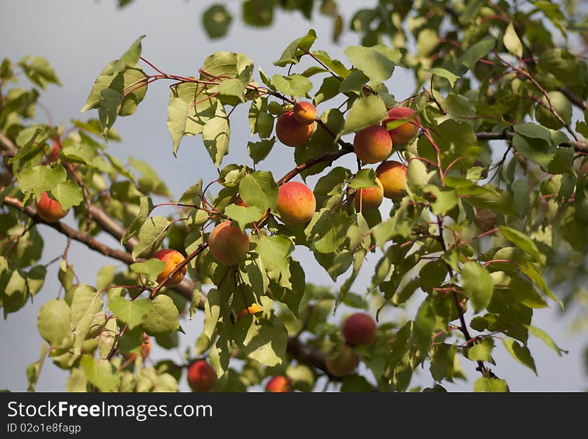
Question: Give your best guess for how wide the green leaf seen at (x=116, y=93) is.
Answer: 6.0 cm

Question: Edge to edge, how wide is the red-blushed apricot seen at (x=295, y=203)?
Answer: 4.1 cm

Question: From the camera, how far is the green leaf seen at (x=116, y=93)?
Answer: 88.2 cm

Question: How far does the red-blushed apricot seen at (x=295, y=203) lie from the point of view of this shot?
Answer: 84.6 cm

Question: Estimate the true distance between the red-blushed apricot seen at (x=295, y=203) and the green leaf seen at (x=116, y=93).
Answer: 20.5 cm

